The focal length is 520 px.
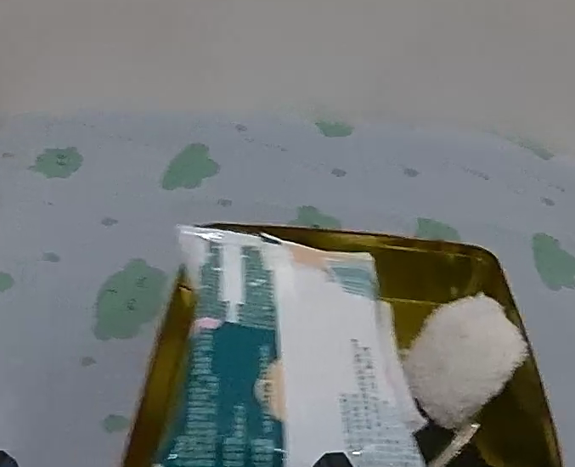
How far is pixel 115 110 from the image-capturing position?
1.672 feet

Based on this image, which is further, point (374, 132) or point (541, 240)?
point (374, 132)

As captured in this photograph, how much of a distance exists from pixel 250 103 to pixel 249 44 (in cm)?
6.0

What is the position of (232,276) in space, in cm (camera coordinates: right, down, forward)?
(-2.2, 1.7, 20.3)

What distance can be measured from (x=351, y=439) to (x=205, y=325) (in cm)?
6.4

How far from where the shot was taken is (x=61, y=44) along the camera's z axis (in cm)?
46.7

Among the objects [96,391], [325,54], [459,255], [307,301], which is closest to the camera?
[307,301]

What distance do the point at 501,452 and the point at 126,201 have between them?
0.313 m

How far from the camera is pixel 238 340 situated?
0.178m

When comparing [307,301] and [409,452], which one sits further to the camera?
[307,301]

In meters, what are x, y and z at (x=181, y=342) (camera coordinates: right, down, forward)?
(-0.048, 0.050, 0.232)

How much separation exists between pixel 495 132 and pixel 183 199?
30.5 centimetres

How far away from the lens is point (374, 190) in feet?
1.355

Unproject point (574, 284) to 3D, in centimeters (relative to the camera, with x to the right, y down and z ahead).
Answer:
(21.4, 2.8, 34.3)

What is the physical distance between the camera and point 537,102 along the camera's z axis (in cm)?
44.9

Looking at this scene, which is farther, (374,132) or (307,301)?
(374,132)

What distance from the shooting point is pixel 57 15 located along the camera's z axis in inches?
17.65

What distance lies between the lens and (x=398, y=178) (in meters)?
0.427

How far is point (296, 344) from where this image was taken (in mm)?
184

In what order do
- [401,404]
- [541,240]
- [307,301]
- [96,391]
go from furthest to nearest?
1. [541,240]
2. [96,391]
3. [307,301]
4. [401,404]

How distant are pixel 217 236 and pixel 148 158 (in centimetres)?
24.1

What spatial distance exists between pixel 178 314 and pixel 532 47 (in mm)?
394

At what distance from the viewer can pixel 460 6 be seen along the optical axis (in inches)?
16.15
